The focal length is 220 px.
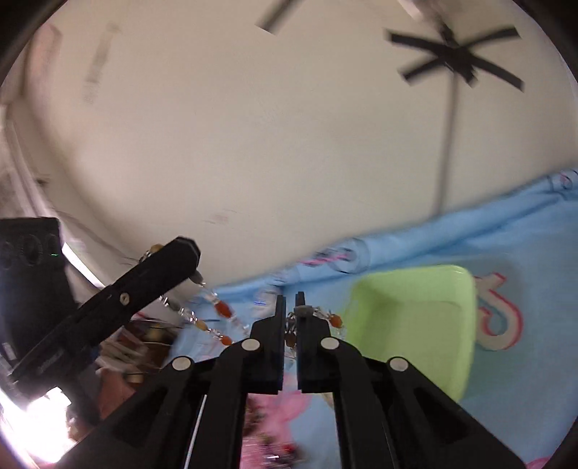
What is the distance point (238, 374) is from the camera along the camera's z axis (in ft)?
0.204

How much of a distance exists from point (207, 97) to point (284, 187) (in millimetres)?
195

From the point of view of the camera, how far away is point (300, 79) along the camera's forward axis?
222 mm

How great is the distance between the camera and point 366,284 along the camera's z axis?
0.297 metres

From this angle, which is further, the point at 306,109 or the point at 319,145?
the point at 319,145

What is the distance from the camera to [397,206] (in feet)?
1.006

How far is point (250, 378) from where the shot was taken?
0.067m

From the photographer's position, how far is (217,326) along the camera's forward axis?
59.2 centimetres

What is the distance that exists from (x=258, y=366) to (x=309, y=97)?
0.949 ft

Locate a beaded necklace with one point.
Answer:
[220, 310]

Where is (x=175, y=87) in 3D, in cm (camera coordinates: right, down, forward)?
(-19.0, -26.2, 25.7)

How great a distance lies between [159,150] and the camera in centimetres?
35.9

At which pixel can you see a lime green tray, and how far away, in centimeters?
(415,324), 24.6 centimeters

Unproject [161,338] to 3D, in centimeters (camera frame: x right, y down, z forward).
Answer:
(-54.5, 38.9, 76.2)

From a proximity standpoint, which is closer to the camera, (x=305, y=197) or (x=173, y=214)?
(x=305, y=197)

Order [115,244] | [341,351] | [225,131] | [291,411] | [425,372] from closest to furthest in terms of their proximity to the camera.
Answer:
[341,351]
[425,372]
[291,411]
[225,131]
[115,244]

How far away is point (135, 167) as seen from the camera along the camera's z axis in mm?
411

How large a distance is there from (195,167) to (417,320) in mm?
441

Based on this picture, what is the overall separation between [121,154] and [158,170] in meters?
0.140
